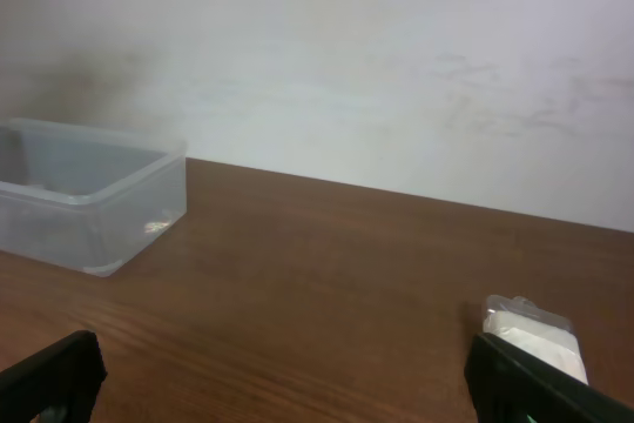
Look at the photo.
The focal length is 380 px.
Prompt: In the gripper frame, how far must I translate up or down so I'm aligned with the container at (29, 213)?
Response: Down by 3.6 in

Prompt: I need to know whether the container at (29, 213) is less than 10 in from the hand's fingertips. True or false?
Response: False

